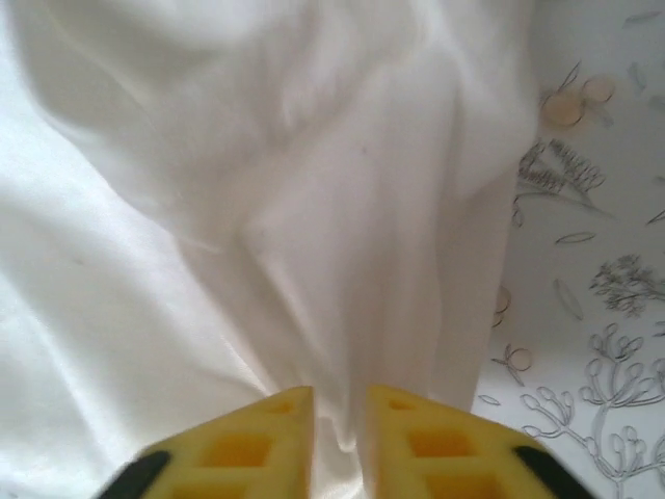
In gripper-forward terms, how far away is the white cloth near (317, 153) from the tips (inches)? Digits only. 2.4
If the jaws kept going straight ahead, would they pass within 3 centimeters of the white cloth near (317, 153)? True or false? false
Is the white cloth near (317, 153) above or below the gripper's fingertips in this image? above
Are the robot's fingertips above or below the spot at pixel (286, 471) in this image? above
